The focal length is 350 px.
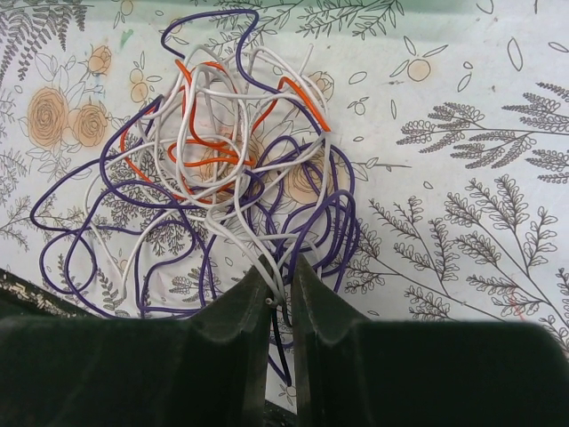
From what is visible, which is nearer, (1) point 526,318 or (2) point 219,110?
(1) point 526,318

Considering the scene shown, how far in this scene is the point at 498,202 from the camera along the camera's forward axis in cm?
13.6

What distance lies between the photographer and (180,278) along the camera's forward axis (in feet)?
0.634

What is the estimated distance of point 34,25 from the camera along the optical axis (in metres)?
0.233

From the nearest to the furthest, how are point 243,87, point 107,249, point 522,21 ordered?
point 522,21 → point 243,87 → point 107,249

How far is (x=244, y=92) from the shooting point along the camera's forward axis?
6.88 inches

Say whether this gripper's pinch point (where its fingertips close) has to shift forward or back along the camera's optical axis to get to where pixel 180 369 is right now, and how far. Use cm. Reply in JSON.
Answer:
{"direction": "back", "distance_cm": 10.9}

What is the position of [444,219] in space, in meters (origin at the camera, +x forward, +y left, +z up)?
(0.144, -0.066, -0.001)

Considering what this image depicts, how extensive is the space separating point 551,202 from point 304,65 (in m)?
0.117

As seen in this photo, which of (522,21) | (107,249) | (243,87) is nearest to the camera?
(522,21)

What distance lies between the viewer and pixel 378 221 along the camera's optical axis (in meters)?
0.154

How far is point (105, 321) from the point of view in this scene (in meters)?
0.034

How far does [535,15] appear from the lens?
0.131m

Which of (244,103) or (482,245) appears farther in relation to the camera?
(244,103)

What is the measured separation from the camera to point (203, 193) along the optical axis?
0.552ft

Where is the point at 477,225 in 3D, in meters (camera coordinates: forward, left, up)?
(0.139, -0.077, -0.003)

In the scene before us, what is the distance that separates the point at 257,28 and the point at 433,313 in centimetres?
15.7

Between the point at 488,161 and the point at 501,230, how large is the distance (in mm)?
28

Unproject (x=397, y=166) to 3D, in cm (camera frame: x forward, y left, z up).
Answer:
(15.0, -4.9, 2.2)

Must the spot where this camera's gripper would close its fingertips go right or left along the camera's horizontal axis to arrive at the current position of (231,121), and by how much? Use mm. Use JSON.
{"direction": "left", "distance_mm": 26}

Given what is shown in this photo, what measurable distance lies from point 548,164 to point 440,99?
0.155 ft

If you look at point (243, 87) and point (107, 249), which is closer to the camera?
point (243, 87)

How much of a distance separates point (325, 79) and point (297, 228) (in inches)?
2.75

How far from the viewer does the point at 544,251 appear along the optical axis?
0.430 ft

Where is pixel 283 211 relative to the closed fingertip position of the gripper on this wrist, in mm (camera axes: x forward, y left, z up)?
(20, -1, 22)

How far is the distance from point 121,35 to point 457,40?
0.600 feet

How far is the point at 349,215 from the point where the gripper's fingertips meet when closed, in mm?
37
